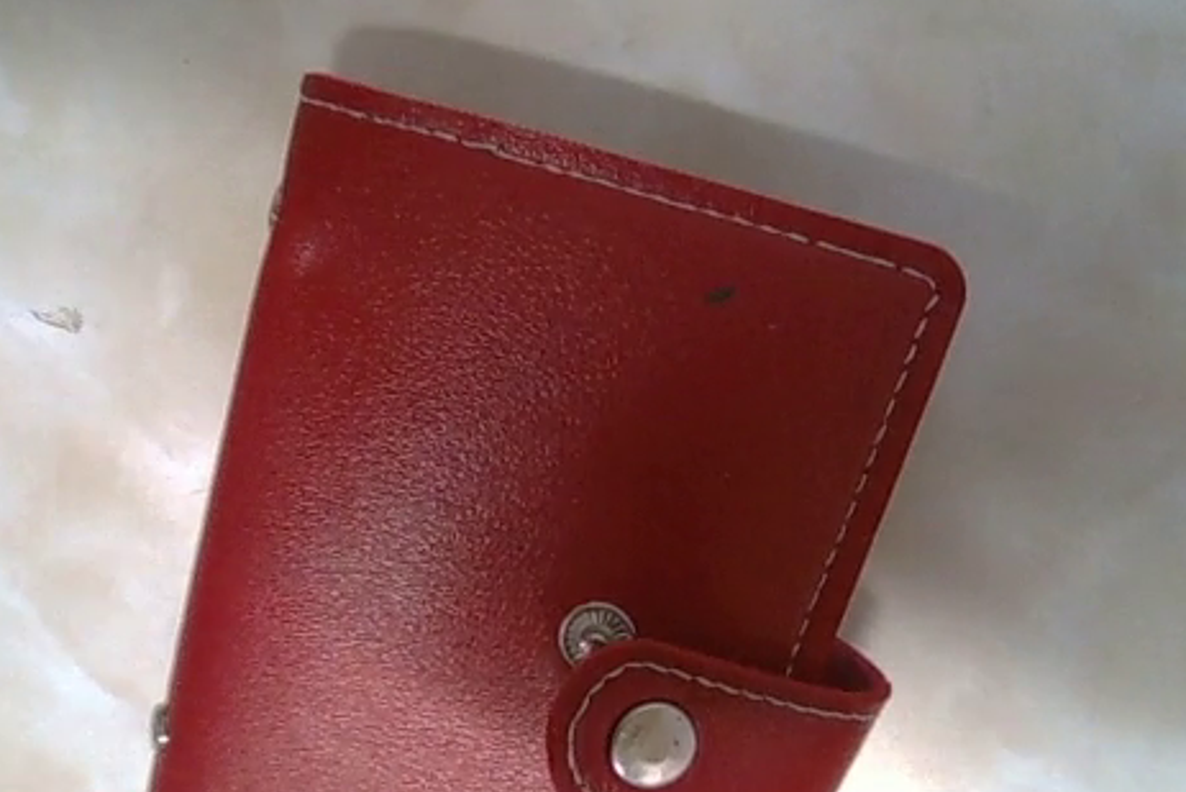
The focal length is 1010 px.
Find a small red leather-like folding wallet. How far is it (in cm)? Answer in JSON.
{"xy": [577, 408], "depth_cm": 10.9}
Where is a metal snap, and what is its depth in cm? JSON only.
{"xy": [657, 742], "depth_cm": 11.1}
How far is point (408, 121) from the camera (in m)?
0.107
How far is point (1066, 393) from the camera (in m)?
0.116
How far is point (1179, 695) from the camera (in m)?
0.122
